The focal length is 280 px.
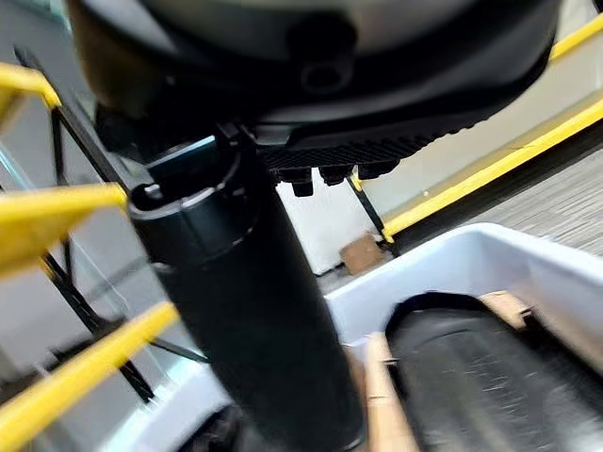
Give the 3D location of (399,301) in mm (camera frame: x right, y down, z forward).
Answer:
(131, 90, 373)

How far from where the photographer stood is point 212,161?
2.23 inches

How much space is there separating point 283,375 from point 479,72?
0.243ft

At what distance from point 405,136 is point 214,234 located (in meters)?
0.05

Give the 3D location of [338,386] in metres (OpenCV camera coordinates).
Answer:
(0.011, 0.041, 0.077)

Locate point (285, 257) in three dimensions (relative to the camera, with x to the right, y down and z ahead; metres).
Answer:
(-0.003, 0.005, 0.064)

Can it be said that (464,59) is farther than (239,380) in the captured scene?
No

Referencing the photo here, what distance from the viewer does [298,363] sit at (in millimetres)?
68

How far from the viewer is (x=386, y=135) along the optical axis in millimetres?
62

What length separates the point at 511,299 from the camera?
267 millimetres

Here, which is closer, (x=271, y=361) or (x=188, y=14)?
(x=188, y=14)

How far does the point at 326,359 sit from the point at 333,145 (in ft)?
0.17

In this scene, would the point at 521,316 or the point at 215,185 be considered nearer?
the point at 215,185

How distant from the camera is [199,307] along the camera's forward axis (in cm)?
6.2

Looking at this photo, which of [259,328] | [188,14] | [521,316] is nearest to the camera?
[188,14]

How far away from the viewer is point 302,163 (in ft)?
0.25

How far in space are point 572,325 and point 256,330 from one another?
225 millimetres

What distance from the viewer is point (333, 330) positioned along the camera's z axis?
77mm

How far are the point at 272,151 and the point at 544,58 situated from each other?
56mm

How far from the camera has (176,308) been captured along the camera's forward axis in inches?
2.59

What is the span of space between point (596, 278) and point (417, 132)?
0.18m

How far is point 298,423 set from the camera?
75 mm

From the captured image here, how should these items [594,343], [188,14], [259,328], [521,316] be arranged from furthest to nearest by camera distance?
1. [521,316]
2. [594,343]
3. [259,328]
4. [188,14]
